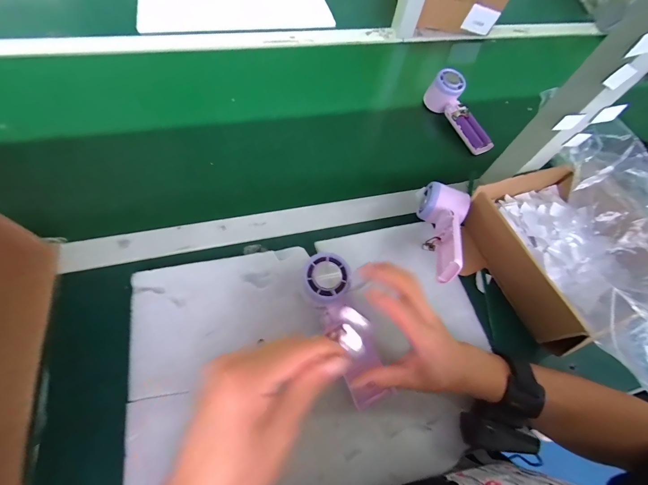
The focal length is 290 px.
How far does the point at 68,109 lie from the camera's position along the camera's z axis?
0.479 meters

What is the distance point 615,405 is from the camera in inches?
11.15

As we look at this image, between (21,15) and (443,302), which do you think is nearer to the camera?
(443,302)

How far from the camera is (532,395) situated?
281 millimetres

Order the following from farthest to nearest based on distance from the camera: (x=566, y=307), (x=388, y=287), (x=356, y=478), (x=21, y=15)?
(x=21, y=15)
(x=566, y=307)
(x=356, y=478)
(x=388, y=287)

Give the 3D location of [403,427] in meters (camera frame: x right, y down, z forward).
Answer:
(0.082, 0.193, 0.303)

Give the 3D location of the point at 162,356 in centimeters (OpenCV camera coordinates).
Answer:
(-17.3, 12.3, 31.2)

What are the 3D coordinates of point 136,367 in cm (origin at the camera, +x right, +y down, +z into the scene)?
(-19.9, 13.3, 30.9)

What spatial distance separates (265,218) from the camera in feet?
1.374

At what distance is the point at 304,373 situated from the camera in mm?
180

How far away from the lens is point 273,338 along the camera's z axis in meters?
0.318

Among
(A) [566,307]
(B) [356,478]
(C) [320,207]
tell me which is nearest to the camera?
(B) [356,478]

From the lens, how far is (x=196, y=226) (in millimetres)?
400

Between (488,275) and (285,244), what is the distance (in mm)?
287

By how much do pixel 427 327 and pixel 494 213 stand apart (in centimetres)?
20.9

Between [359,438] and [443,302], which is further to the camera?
[443,302]

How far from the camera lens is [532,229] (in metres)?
0.407

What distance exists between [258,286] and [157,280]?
12.0 centimetres

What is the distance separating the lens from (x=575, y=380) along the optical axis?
30.0 centimetres

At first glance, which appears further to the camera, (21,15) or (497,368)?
(21,15)

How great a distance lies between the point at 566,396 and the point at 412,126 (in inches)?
20.54

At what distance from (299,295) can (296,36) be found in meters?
0.572

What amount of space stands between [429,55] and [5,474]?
0.970 m
